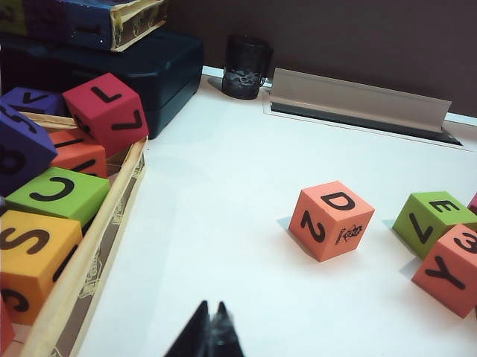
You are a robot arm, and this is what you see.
### If motion from the green block near (429, 213)'s position to the red-orange block near (105, 107)'s position continued one more equal step, would it end up to the left or right of the red-orange block near (105, 107)?
a) right
b) left
b

### To drag the red-orange block near (105, 107) away from the green block near (429, 213), should I pull it rightward in the picture?
a) no
b) yes
a

